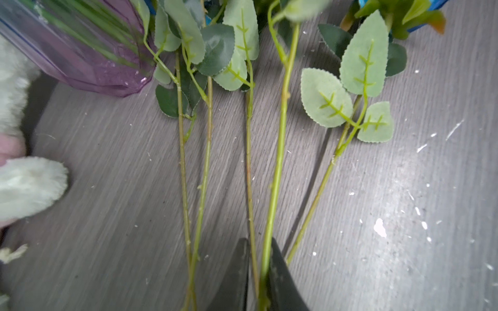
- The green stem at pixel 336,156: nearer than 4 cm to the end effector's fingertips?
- Nope
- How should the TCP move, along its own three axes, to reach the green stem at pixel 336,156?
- Right: 6.5 cm; up: 2.2 cm; forward: 5.8 cm
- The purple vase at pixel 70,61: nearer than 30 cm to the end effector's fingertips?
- Yep
